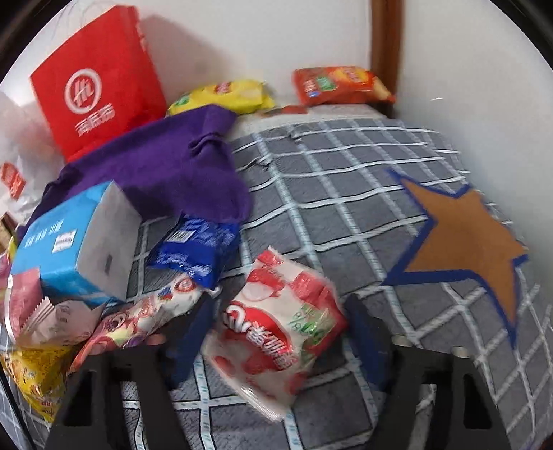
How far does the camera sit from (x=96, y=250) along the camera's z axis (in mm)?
111

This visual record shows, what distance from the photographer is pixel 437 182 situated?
0.188 m

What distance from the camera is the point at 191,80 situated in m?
0.363

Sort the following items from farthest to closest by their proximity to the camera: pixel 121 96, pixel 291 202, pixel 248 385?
pixel 121 96 → pixel 291 202 → pixel 248 385

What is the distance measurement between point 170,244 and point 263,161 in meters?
0.124

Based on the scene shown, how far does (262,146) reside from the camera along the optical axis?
0.773 feet

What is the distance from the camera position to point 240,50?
34.2 centimetres

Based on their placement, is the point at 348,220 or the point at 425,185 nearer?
the point at 348,220

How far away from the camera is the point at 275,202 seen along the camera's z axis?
0.176m

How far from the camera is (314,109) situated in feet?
1.121

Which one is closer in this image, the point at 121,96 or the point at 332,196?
the point at 332,196

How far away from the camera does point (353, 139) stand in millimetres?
244

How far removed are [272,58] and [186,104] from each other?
20.8 centimetres

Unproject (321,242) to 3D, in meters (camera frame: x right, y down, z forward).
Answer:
(0.030, 0.011, 0.147)

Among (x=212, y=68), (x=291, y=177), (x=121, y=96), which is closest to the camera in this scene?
(x=291, y=177)

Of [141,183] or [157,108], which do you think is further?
[157,108]

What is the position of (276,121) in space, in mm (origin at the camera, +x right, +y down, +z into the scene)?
(0, -155, 307)

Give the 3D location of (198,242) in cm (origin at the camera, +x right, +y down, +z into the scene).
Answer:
(-5.1, 1.1, 13.8)

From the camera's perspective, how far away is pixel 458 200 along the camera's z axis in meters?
0.164

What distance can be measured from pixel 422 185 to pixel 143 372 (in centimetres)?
24.6

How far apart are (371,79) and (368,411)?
0.498 m

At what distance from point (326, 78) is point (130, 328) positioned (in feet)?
1.499

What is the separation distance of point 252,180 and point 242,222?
0.053 m
